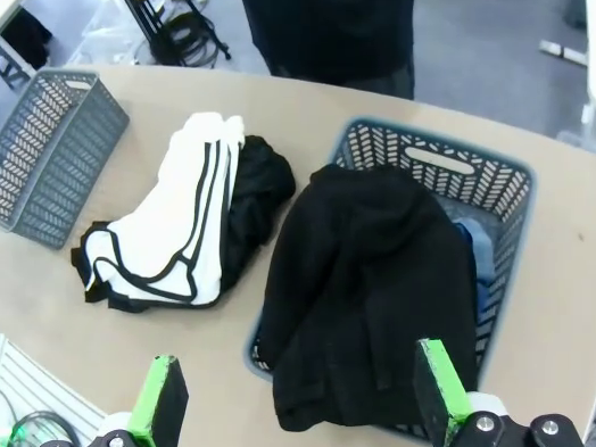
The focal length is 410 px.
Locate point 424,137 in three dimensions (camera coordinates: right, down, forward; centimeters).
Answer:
(13.7, -9.6, 43.2)

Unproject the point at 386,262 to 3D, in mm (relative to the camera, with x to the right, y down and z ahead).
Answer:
(74, 32, 341)

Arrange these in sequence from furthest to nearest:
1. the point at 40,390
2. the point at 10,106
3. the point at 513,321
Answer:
the point at 10,106, the point at 40,390, the point at 513,321

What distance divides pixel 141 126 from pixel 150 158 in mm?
81

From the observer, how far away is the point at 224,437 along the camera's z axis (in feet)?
1.570

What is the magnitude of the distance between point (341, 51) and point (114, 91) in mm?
459

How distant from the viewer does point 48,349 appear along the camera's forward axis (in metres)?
0.584

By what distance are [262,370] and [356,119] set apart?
0.937 ft

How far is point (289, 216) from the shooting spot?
0.382 metres

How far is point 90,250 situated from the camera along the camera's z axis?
56.0 cm

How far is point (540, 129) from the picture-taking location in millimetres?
1463

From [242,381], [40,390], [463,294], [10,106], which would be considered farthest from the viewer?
[10,106]

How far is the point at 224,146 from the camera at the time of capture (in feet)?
1.798

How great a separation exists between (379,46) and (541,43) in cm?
149.3

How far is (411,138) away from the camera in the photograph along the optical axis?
1.461 feet

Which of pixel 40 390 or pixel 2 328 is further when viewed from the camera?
pixel 40 390

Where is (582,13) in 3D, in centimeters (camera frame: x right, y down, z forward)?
(149.9, -117.1, 163.9)

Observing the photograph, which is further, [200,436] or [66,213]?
[66,213]

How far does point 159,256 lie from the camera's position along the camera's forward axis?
522 mm

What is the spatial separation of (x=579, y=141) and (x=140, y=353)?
5.204 ft

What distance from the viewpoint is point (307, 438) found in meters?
0.457

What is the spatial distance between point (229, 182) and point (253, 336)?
0.706 ft

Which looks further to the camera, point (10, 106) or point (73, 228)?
point (10, 106)
